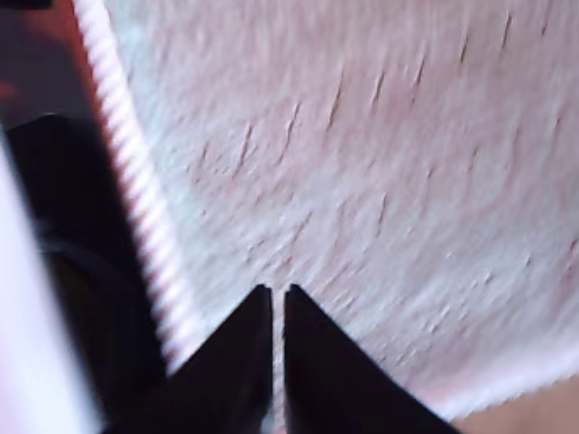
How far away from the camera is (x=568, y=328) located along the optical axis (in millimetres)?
260

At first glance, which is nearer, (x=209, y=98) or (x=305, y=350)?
(x=305, y=350)

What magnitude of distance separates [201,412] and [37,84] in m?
0.203

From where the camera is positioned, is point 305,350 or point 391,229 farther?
point 391,229

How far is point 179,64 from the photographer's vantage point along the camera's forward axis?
26.3cm

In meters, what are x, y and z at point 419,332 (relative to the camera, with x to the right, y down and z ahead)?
(0.043, 0.038, 0.256)

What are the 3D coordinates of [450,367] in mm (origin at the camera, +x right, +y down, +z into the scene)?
(52, 49, 255)

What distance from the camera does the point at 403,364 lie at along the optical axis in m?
0.254

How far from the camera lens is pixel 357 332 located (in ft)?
0.835

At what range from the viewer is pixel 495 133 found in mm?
269

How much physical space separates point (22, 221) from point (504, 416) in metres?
0.170

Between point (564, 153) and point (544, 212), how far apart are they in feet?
0.075

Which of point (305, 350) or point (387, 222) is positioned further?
point (387, 222)

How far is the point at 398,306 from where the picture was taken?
0.844 feet

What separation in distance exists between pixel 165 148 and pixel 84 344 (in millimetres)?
69

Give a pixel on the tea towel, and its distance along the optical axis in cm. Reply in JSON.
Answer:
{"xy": [438, 44], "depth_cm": 27.2}

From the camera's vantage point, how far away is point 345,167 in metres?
0.263

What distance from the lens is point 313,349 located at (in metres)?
0.107
